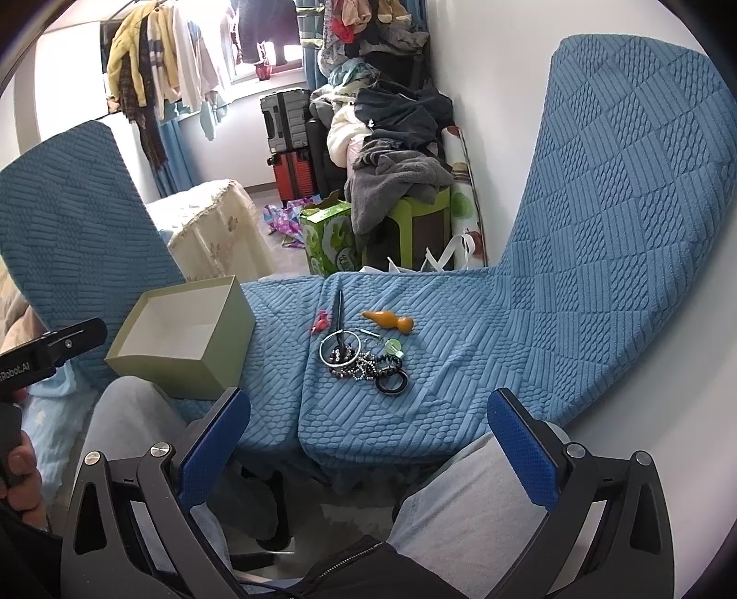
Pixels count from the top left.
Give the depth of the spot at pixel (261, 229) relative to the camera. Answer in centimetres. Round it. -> Maybe 168 centimetres.
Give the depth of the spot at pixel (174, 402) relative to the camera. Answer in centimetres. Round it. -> Maybe 38 centimetres.
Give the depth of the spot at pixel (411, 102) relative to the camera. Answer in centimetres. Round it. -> Maybe 90 centimetres.
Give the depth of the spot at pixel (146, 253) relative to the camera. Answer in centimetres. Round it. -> Maybe 47 centimetres.
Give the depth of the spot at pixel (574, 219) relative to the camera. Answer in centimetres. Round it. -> Maybe 29 centimetres.
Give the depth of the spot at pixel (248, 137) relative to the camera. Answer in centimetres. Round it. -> Maybe 194 centimetres.
